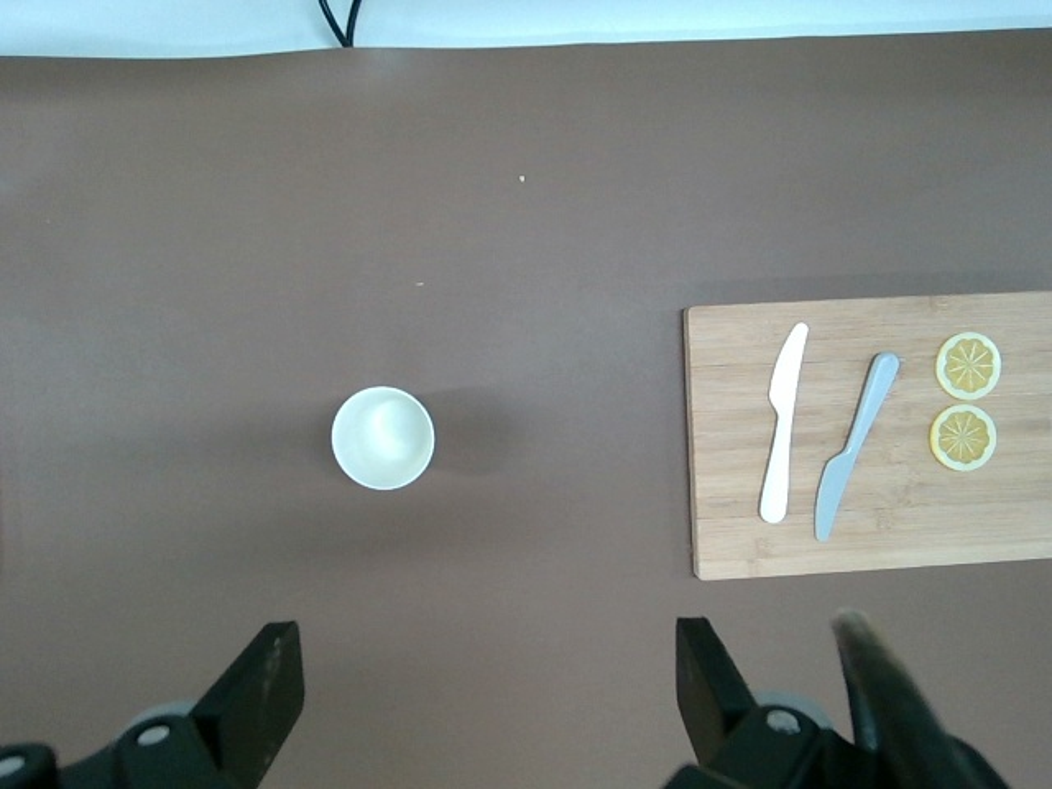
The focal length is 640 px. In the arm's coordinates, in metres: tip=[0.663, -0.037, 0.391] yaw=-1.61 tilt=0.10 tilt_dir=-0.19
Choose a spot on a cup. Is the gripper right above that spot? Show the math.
Cup: at (382, 428)
Spot straight below the gripper: (506, 458)
Offset right in the image ≈ -0.102 m
Offset up in the image ≈ 0.029 m
Image right, in the arm's axes = (cos(yaw), sin(yaw)) = (cos(-1.61), sin(-1.61)) = (-0.039, -0.999)
Image up, in the arm's axes = (-sin(yaw), cos(yaw)) = (0.999, -0.039)
Move = offset right · image right + offset up · image up = -0.102 · (-0.039, -0.999) + 0.029 · (0.999, -0.039) = (0.033, 0.101) m
Target = tip + move = (0.663, -0.037) + (0.033, 0.101) = (0.696, 0.064) m
Distance to move = √(0.033² + 0.101²) = 0.106 m
Lined up (within 0.02 m)? 0.106 ≥ 0.02, so no
